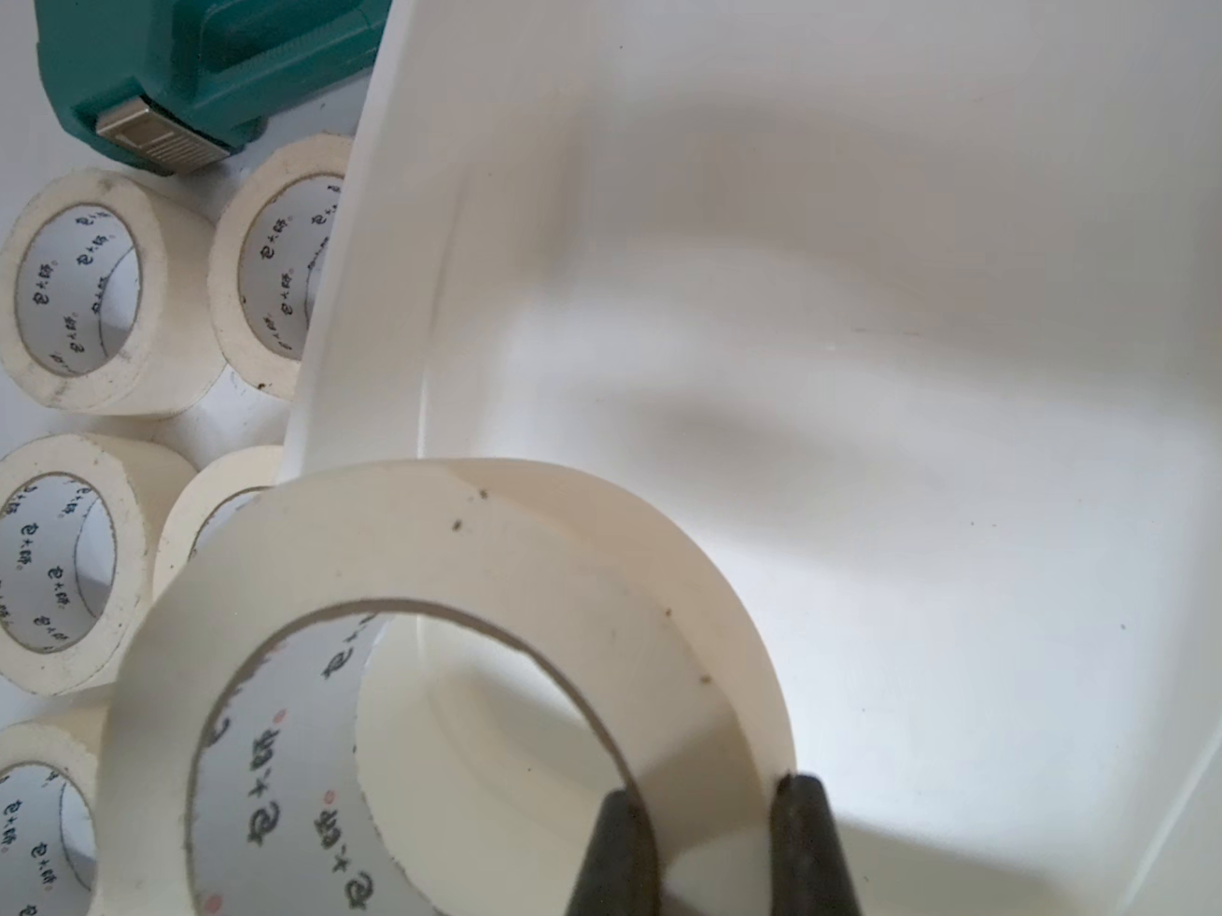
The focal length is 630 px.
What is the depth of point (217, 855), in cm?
10.5
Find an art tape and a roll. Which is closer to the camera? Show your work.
Art tape: at (272, 232), depth: about 29.0 cm
Roll: at (98, 294), depth: about 34.0 cm
Comparison: 29.0 < 34.0
Answer: art tape
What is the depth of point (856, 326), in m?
0.263
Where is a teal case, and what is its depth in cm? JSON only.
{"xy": [216, 19], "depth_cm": 29.2}
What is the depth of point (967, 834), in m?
0.244
